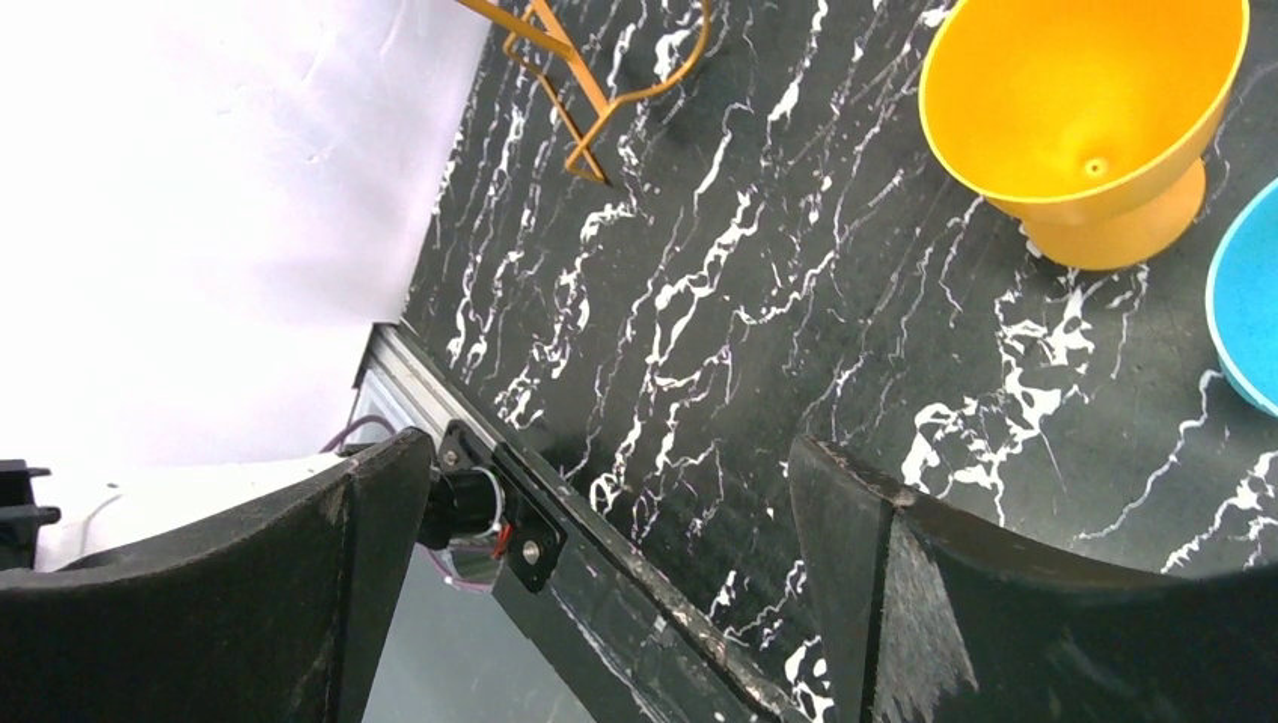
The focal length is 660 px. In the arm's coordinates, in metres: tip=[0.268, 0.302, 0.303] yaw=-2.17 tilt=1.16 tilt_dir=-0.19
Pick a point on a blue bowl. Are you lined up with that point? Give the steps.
Blue bowl: at (1244, 264)
Spot straight below the gripper: (967, 445)
Error right in the image ≈ 0.116 m
Error up in the image ≈ 0.049 m
Image right, in the arm's axes = (cos(yaw), sin(yaw)) = (cos(-2.17), sin(-2.17)) = (-0.564, -0.826)
Image up, in the arm's axes = (-sin(yaw), cos(yaw)) = (0.826, -0.564)
Move = error right * image right + error up * image up = 0.116 * (-0.564, -0.826) + 0.049 * (0.826, -0.564) = (-0.025, -0.123) m
Goal = tip + move = (0.268, 0.302) + (-0.025, -0.123) = (0.243, 0.179) m
Distance to move = sqrt((-0.025)^2 + (-0.123)^2) = 0.126 m
Lined up (within 0.02 m)? 0.126 >= 0.02, so no
